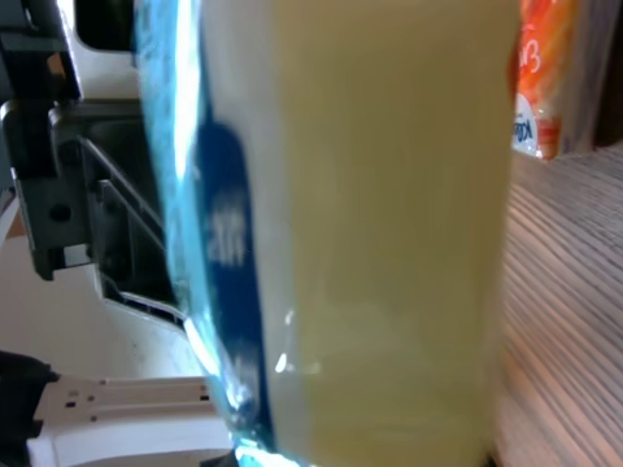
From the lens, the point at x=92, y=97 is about 0.139 m away.
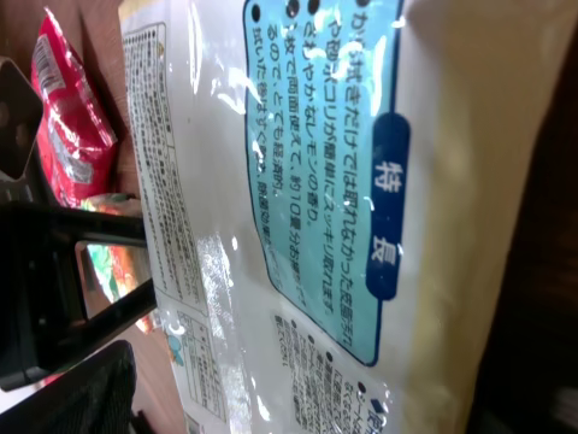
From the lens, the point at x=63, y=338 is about 0.137 m away.
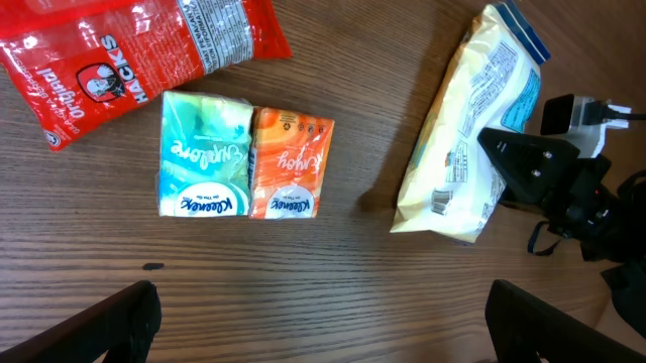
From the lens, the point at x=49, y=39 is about 0.137 m away.
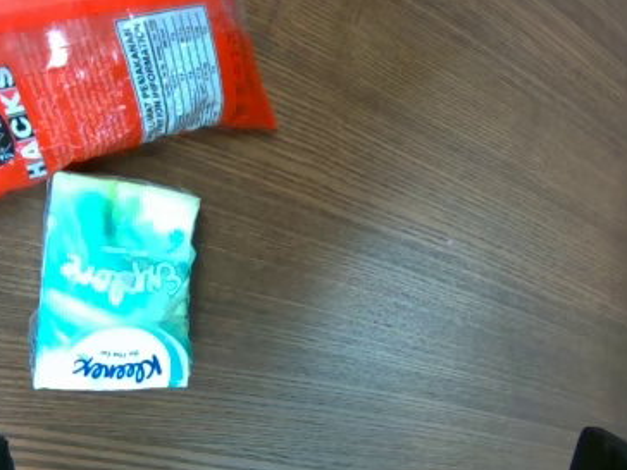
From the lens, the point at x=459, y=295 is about 0.311 m away.
